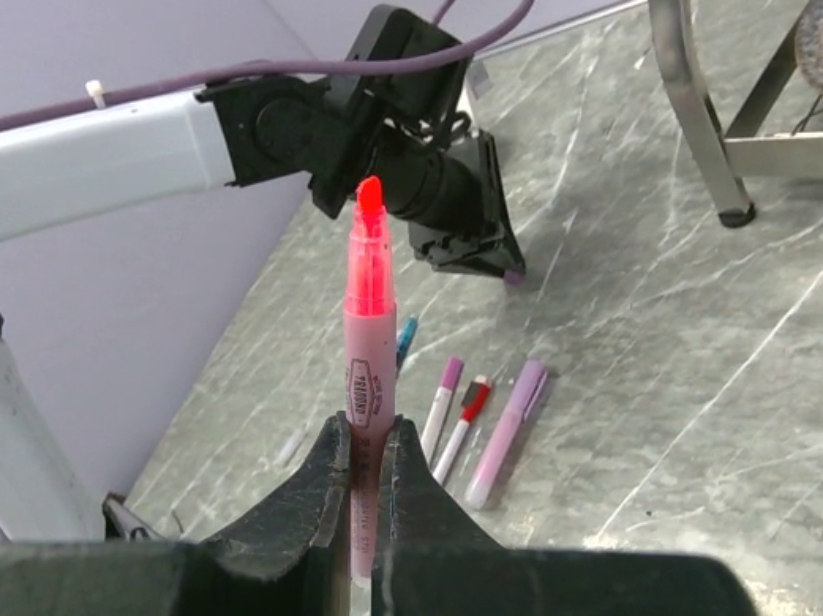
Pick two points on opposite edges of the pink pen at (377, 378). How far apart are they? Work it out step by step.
Actual span ≈ 1.0 cm
Endpoints: (346, 378), (395, 378)
Apparent span = 395 − 346 = 49 px
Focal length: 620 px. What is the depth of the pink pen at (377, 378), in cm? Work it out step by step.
Distance from the camera = focal length × actual span / apparent span = 620 × 1.0 / 49 = 12.7 cm
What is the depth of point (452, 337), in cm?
56.5
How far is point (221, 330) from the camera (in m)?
0.912
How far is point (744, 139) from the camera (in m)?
0.375
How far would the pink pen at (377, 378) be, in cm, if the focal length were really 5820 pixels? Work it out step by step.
Distance from the camera = focal length × actual span / apparent span = 5820 × 1.0 / 49 = 118.8 cm
